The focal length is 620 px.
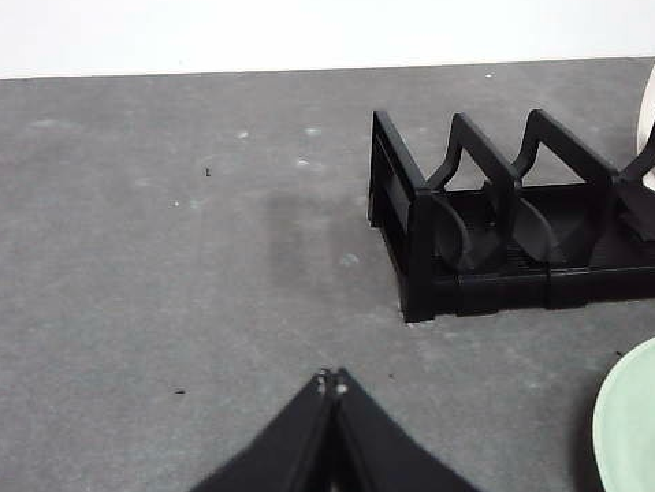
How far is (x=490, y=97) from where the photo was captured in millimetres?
643

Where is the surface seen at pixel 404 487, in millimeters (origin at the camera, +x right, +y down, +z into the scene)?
(10, 32, 82)

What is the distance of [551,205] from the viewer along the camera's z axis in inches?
16.63

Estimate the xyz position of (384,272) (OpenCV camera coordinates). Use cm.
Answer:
(3.5, 1.6, 37.3)

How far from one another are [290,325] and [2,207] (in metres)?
0.246

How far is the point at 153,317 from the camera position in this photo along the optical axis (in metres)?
0.336

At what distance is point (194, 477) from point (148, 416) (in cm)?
4.2

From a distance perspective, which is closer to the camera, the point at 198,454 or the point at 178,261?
the point at 198,454

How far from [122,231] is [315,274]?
0.451ft

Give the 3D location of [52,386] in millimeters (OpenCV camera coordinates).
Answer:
(-129, 66, 292)

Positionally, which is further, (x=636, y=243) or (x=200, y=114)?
(x=200, y=114)

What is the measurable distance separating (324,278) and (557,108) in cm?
36.9

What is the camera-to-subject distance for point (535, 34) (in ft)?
2.460

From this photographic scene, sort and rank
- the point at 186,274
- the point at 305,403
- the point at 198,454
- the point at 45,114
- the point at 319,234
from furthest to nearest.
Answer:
1. the point at 45,114
2. the point at 319,234
3. the point at 186,274
4. the point at 198,454
5. the point at 305,403

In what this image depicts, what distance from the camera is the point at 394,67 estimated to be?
731 millimetres

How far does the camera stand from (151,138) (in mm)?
550

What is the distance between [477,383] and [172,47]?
0.545 metres

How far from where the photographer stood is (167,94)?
64.9 cm

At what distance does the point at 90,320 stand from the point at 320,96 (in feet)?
1.266

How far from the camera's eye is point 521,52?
759 mm

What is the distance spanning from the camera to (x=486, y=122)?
58.8 cm

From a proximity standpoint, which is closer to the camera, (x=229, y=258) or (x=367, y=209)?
(x=229, y=258)

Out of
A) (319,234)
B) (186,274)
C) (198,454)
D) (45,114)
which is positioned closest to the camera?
(198,454)
